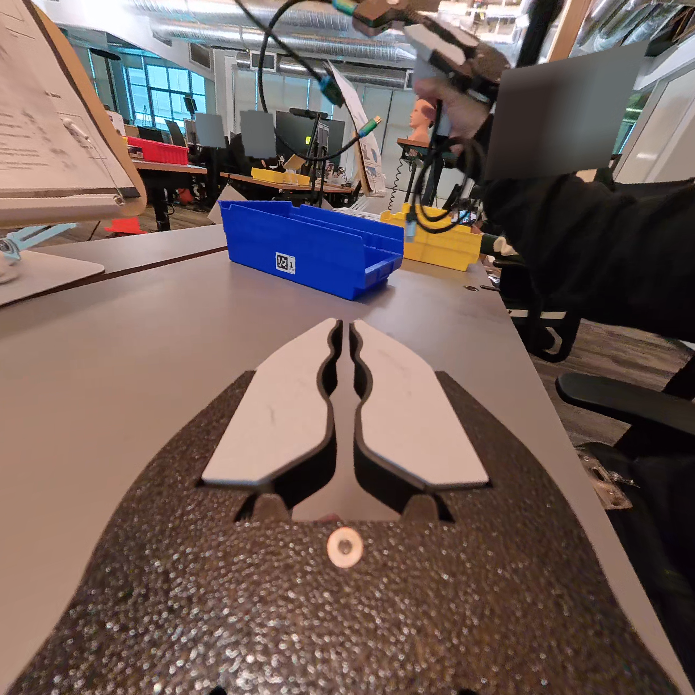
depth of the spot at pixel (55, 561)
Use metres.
Roughly 0.136 metres.
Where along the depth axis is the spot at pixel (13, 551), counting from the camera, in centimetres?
About 13.7 centimetres from the camera.
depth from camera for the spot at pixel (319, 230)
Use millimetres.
Somewhere near 438 millimetres.
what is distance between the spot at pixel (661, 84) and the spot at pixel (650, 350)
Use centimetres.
About 330.4 centimetres apart.
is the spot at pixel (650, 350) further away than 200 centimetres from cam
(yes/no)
yes
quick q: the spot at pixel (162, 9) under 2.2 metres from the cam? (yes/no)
no
